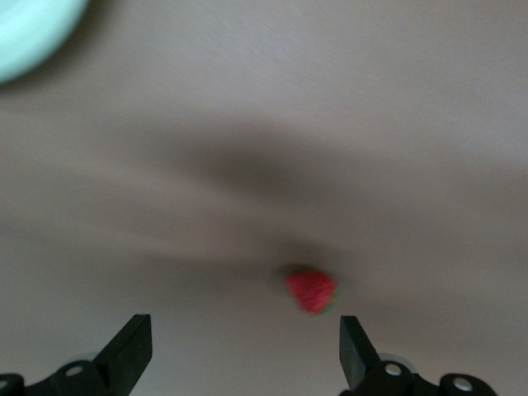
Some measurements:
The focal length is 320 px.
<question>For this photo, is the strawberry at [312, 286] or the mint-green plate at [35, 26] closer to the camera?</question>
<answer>The mint-green plate.</answer>
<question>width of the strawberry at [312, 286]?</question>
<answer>1.4 in.</answer>
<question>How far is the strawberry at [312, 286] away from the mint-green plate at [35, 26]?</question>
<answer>9.2 in.</answer>
